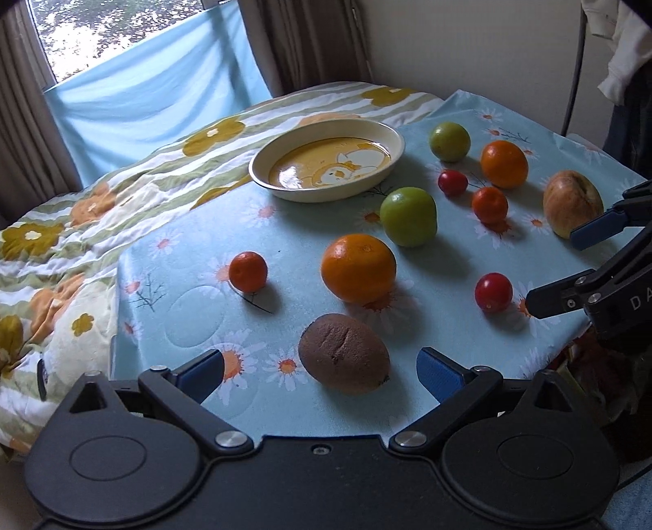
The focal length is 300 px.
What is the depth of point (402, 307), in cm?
23.7
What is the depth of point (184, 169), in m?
0.924
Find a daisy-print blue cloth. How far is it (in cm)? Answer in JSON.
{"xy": [179, 306], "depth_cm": 28.5}
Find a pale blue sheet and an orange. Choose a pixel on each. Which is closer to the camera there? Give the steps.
Pale blue sheet: pixel (193, 74), depth ≈ 119.5 cm
Orange: pixel (358, 266), depth ≈ 21.8 cm
Comparison: 21.8 < 119.5
Closer to the camera: orange
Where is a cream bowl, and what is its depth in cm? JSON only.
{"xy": [351, 127], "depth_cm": 41.2}
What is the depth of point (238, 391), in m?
0.217
